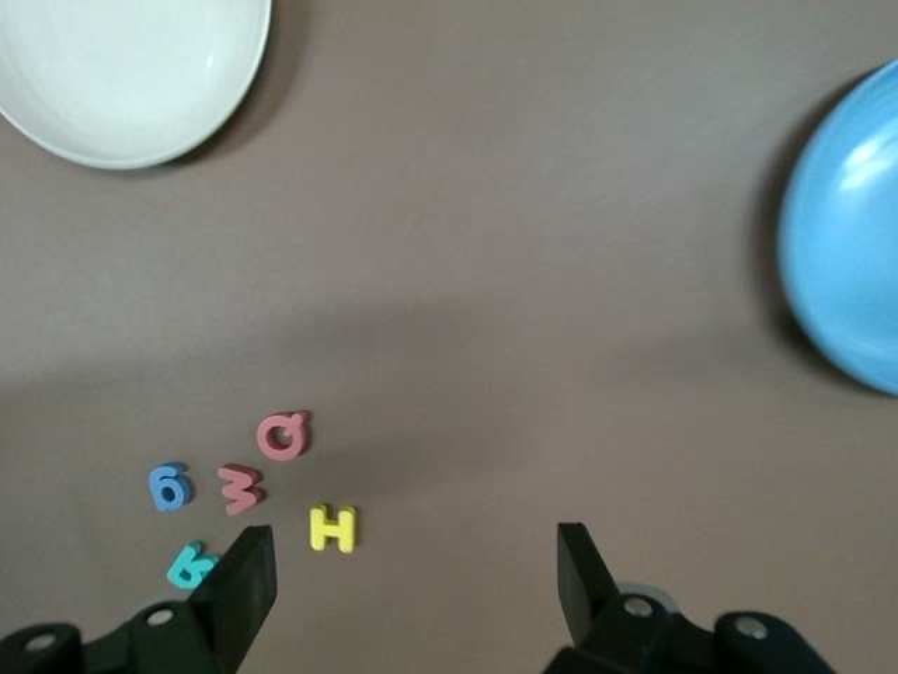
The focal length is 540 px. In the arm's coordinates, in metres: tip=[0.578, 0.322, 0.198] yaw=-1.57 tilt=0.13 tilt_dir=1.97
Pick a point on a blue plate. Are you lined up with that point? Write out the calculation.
Blue plate: at (839, 207)
Going straight down, the gripper lands at: (468, 380)
Error right in the picture ~ 0.215 m
Error up in the picture ~ 0.106 m
Picture right, in the arm's axes = (cos(yaw), sin(yaw)) = (cos(-1.57), sin(-1.57)) = (0.001, -1.000)
Picture up, in the arm's axes = (-sin(yaw), cos(yaw)) = (1.000, 0.001)
Move = error right * picture right + error up * picture up = 0.215 * (0.001, -1.000) + 0.106 * (1.000, 0.001) = (0.106, -0.215) m
New position = tip + move = (0.578, 0.322) + (0.106, -0.215) = (0.684, 0.107) m
Length of the move = sqrt(0.106**2 + (-0.215)**2) = 0.240 m
Lined up (within 0.02 m)? 0.240 >= 0.02, so no
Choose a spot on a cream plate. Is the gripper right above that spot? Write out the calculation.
Cream plate: at (114, 83)
Going straight down, the gripper lands at: (468, 380)
Error right in the picture ~ -0.222 m
Error up in the picture ~ 0.192 m
Picture right, in the arm's axes = (cos(yaw), sin(yaw)) = (cos(-1.57), sin(-1.57)) = (0.001, -1.000)
Picture up, in the arm's axes = (-sin(yaw), cos(yaw)) = (1.000, 0.001)
Move = error right * picture right + error up * picture up = -0.222 * (0.001, -1.000) + 0.192 * (1.000, 0.001) = (0.192, 0.222) m
New position = tip + move = (0.578, 0.322) + (0.192, 0.222) = (0.770, 0.544) m
Length of the move = sqrt(0.192**2 + 0.222**2) = 0.294 m
Lined up (within 0.02 m)? 0.294 >= 0.02, so no
